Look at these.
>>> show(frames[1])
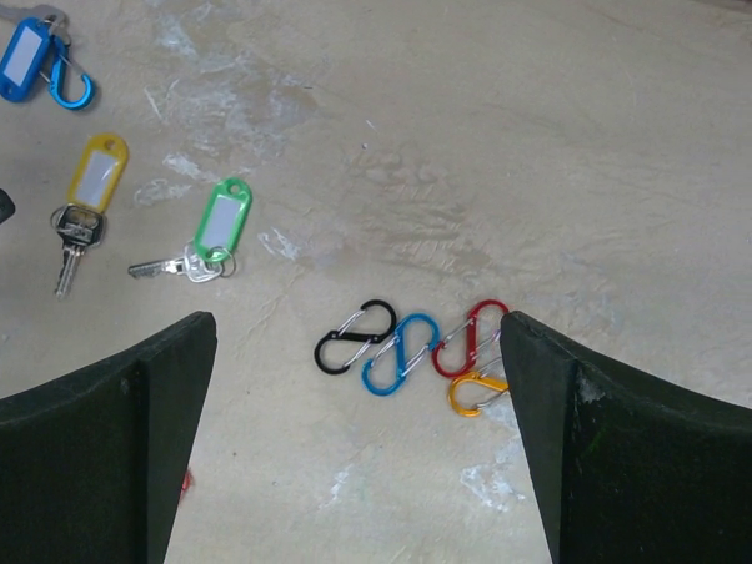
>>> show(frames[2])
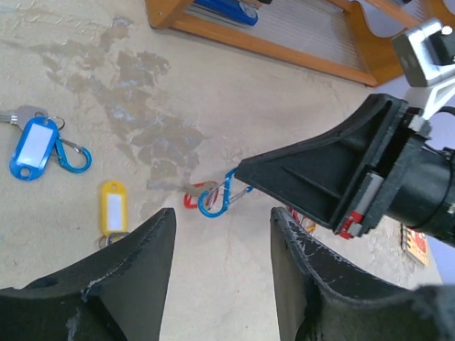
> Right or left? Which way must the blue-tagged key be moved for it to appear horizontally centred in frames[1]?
right
